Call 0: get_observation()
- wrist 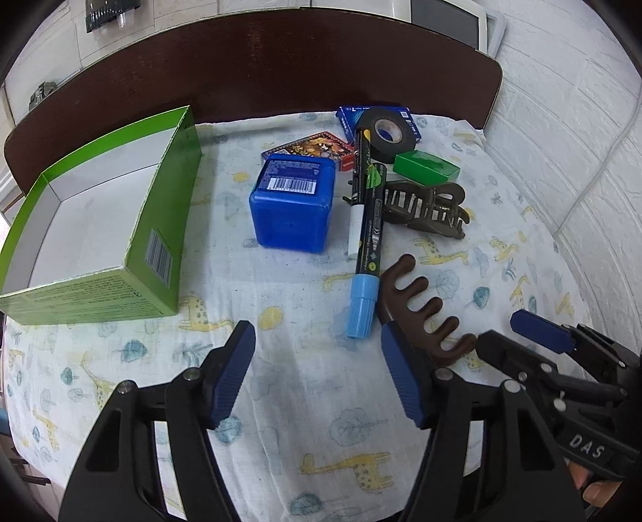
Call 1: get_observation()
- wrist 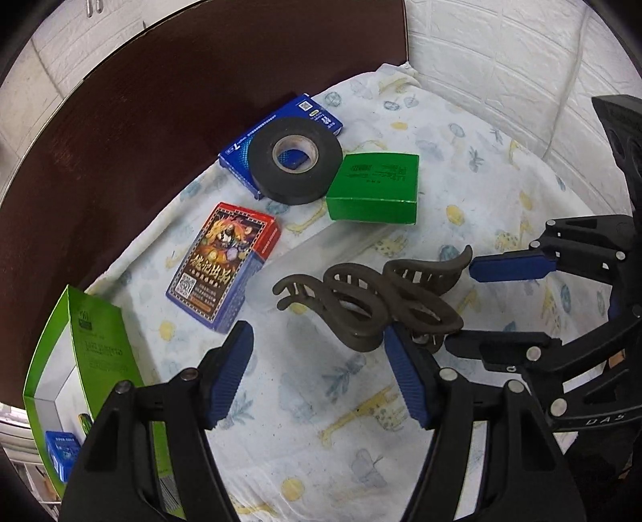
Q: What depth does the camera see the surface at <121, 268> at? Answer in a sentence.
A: I'd estimate 17.2 centimeters.
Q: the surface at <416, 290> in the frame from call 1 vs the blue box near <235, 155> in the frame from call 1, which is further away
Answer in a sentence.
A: The blue box near <235, 155> in the frame from call 1 is the farther one.
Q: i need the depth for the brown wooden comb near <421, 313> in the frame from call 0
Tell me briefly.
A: About 15.6 centimeters.
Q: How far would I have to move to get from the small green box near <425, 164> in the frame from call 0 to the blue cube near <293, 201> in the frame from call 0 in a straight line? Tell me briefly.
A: About 14.9 centimeters apart.
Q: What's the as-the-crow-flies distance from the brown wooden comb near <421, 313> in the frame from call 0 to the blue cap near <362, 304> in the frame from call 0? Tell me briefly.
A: Looks like 4.4 centimeters.
